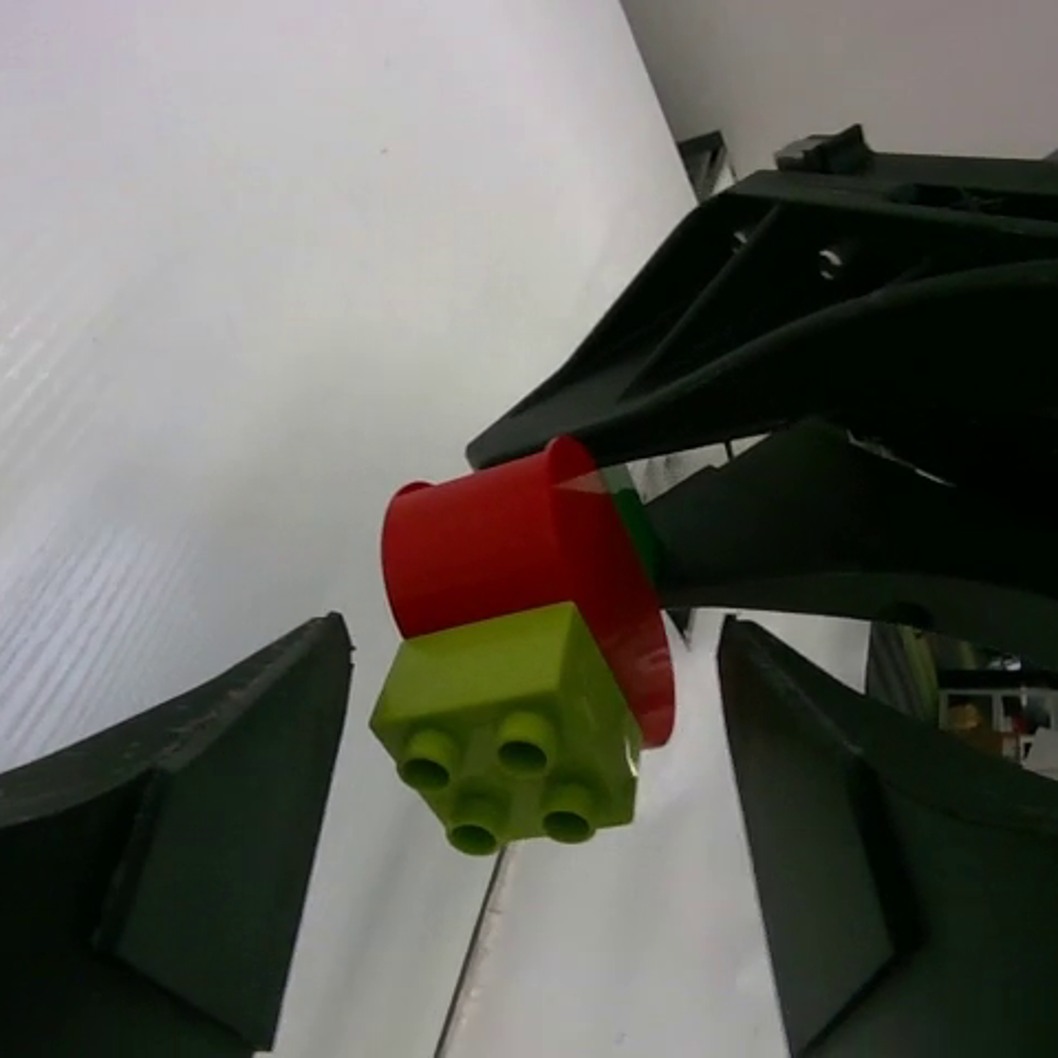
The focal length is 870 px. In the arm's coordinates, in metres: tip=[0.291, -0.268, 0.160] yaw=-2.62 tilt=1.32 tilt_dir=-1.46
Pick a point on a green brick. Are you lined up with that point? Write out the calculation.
Green brick: at (503, 717)
Spot straight below the gripper: (62, 673)
Gap right in the image ≈ -0.020 m, ignoring height (the point only appears right of the landing spot because of the viewpoint)
Gap up in the image ≈ -0.014 m
Image right, in the arm's axes = (cos(yaw), sin(yaw)) = (cos(-2.62), sin(-2.62)) = (-0.867, -0.498)
Image up, in the arm's axes = (-sin(yaw), cos(yaw)) = (0.498, -0.867)
Move = gap right × image right + gap up × image up = -0.020 × (-0.867, -0.498) + (-0.014) × (0.498, -0.867) = (0.010, 0.022) m
New position = tip + move = (0.291, -0.268) + (0.010, 0.022) = (0.301, -0.246) m
Distance to move = √(0.010² + 0.022²) = 0.024 m
Lined up (within 0.02 m)? 0.024 ≥ 0.02, so no
